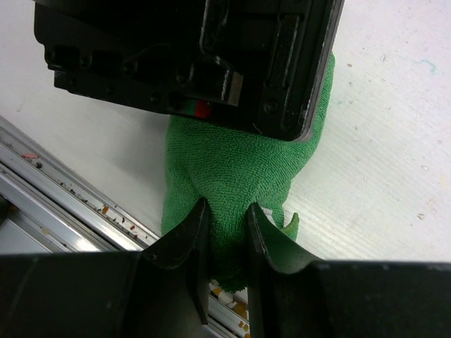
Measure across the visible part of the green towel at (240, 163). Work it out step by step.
Actual span ≈ 7.0 cm
Endpoints: (166, 145), (293, 176)
Apparent span = √((293 − 166)² + (176 − 145)²) = 131 px
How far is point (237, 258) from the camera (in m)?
0.130
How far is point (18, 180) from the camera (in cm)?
18.1
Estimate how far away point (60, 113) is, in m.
0.195
